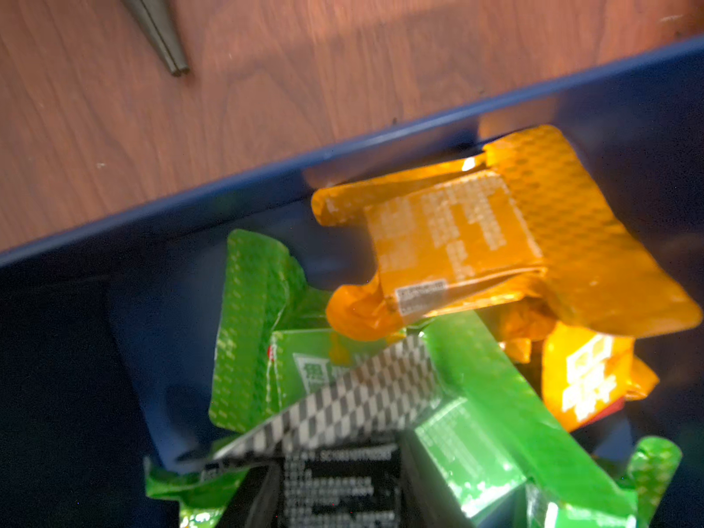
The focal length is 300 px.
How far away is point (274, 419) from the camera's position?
0.069 meters

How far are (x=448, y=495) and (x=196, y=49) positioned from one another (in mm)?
145

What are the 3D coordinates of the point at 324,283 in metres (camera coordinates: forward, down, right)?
(0.112, 0.007, -0.010)

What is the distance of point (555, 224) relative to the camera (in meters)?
0.093

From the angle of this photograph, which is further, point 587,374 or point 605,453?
point 605,453

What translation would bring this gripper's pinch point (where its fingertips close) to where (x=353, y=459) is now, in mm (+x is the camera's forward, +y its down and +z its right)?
(-26, -10, 3)

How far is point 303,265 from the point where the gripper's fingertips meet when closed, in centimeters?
5.7

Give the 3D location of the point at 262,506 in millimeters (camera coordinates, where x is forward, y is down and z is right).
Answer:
(60, 48, -19)

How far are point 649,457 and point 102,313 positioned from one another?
200 millimetres

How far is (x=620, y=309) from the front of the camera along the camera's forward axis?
3.28 inches

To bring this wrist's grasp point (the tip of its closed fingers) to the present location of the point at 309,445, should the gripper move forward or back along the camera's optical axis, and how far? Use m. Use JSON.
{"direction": "back", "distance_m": 0.025}

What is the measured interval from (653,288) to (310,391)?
103 mm

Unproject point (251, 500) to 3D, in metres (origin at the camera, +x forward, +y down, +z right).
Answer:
(0.062, 0.047, -0.021)

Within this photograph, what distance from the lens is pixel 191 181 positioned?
0.107 m

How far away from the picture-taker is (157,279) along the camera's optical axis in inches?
4.28

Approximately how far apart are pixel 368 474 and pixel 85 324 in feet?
0.332

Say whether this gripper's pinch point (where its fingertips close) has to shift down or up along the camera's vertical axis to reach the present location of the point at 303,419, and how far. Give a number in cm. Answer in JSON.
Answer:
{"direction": "up", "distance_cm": 1.7}

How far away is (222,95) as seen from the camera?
0.105 metres

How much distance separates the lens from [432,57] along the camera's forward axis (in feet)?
0.353

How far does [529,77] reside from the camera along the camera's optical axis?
0.110 m

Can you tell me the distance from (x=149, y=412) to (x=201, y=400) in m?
0.019

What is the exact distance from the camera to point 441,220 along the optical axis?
9.5 centimetres

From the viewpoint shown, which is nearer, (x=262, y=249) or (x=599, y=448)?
(x=262, y=249)

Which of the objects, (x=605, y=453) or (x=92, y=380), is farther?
(x=605, y=453)

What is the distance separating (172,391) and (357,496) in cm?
8.6
